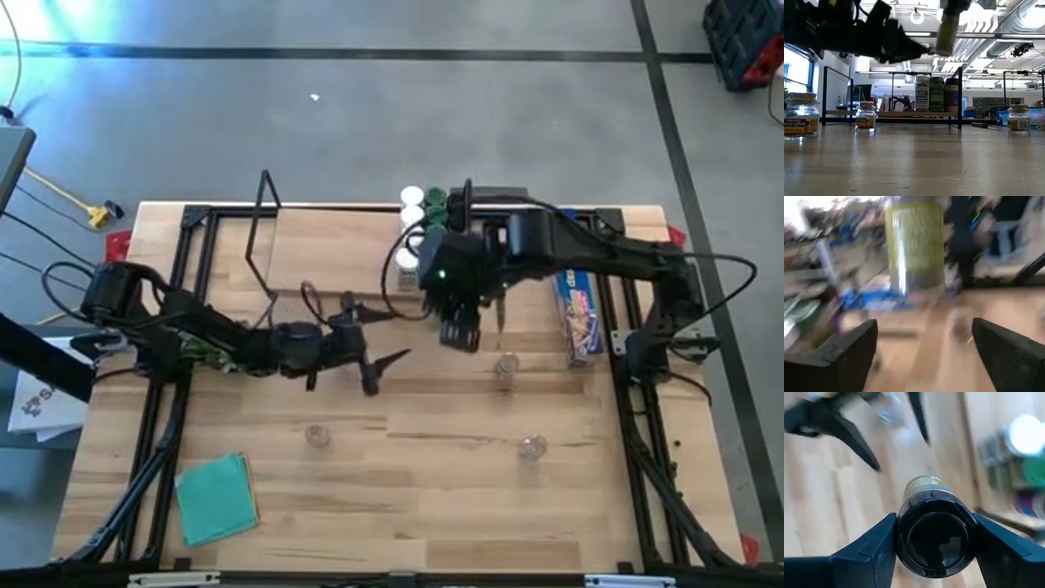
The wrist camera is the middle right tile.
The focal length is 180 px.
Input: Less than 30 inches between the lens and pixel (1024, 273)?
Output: Yes.
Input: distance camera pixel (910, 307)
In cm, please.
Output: 49.5 centimetres.
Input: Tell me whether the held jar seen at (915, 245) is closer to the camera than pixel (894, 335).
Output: Yes.
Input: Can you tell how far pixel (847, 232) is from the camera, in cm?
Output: 334.9 centimetres.
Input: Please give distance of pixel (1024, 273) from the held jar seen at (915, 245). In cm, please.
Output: 46.8 centimetres.
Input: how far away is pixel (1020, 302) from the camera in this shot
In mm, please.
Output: 427 millimetres.
